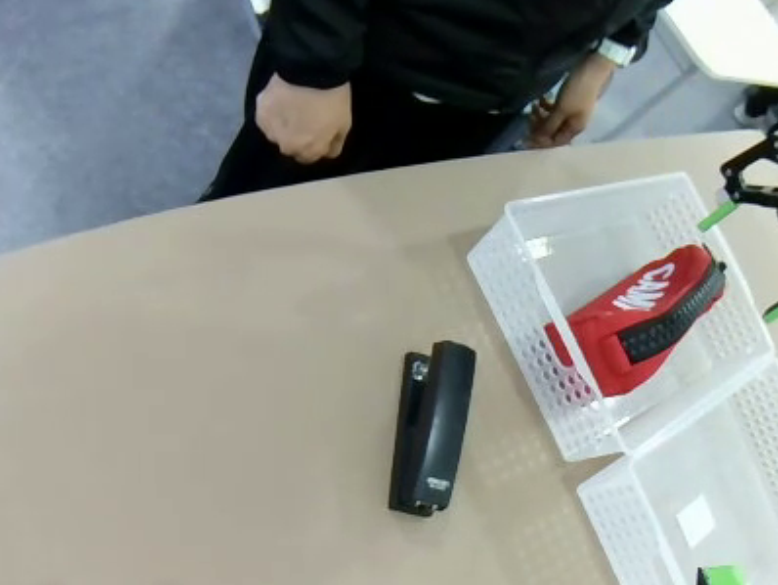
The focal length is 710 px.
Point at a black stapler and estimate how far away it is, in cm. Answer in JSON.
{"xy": [436, 388], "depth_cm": 46.9}
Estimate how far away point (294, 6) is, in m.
0.54
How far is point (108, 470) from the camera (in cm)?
38.6
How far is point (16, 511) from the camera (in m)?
0.35
